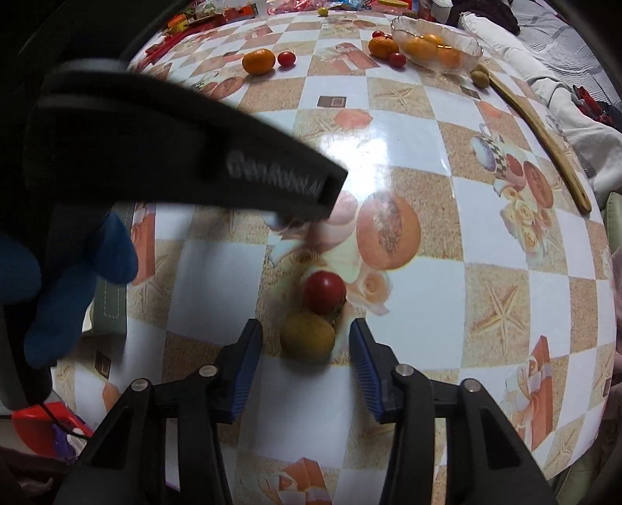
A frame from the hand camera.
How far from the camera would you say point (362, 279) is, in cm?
Approximately 13.3 cm.
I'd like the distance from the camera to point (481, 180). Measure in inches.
Approximately 5.5 in.
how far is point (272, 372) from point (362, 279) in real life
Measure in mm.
Approximately 73 mm.
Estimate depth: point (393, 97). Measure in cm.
Approximately 17.4 cm.
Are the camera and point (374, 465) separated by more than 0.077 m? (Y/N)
Y.
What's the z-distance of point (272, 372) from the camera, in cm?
Approximately 12.5 cm.
